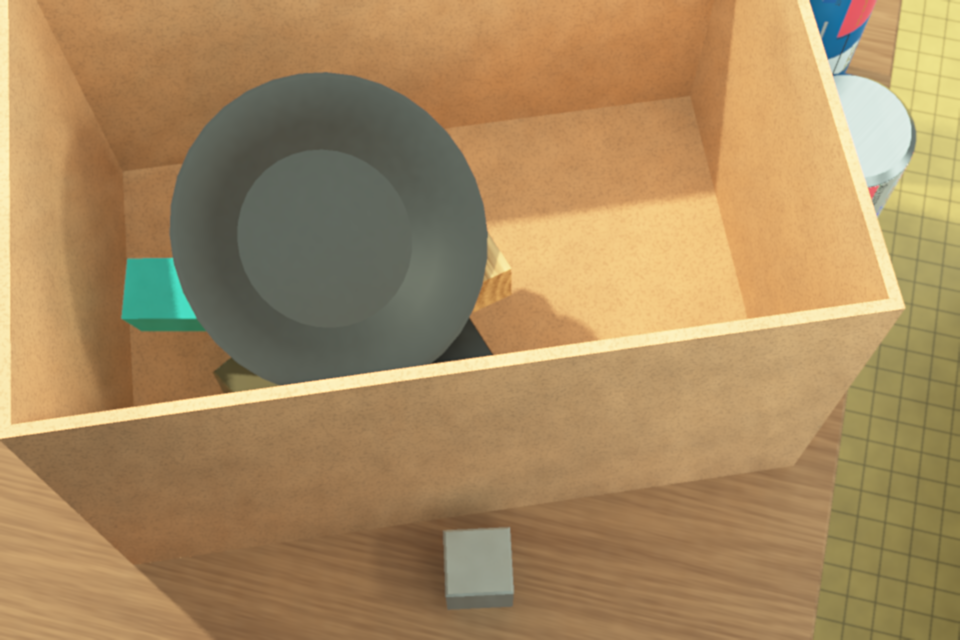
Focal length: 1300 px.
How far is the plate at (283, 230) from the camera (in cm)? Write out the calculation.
Real size ≈ 15.9 cm
Edge pixels: (171, 247), (482, 202)
Apparent size = sqrt((482 - 171)^2 + (247 - 202)^2) = 314 px
Distance from the camera = focal length * real size / apparent size = 1300 * 15.9 / 314 = 65.8 cm
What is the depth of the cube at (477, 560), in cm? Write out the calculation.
Real size ≈ 4.2 cm
Edge pixels: (476, 529), (480, 607)
Apparent size = sqrt((480 - 476)^2 + (607 - 529)^2) = 78 px
Distance from the camera = focal length * real size / apparent size = 1300 * 4.2 / 78 = 70.0 cm
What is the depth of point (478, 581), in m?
0.688
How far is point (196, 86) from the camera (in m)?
0.759
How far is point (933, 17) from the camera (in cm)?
175.2
